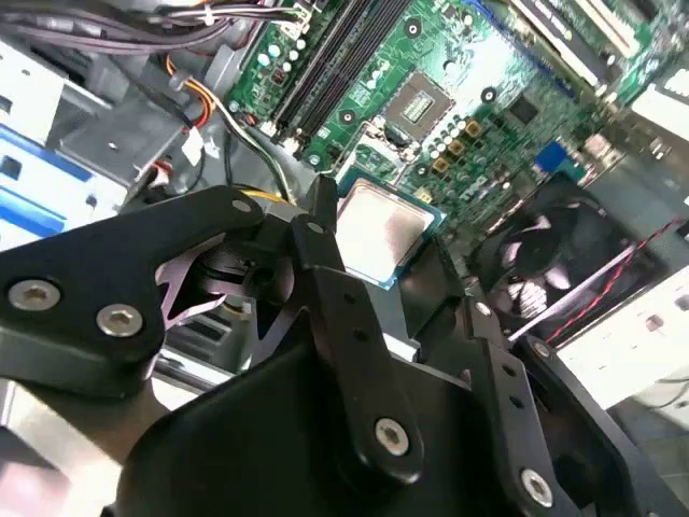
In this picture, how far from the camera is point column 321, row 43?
28.5 centimetres

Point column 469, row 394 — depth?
8.9 centimetres

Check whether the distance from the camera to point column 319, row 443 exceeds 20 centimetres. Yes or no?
No

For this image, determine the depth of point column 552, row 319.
25.1 centimetres

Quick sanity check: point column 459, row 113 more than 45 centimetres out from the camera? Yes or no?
No

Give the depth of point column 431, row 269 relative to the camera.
14.1 centimetres

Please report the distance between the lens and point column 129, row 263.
7.6 centimetres

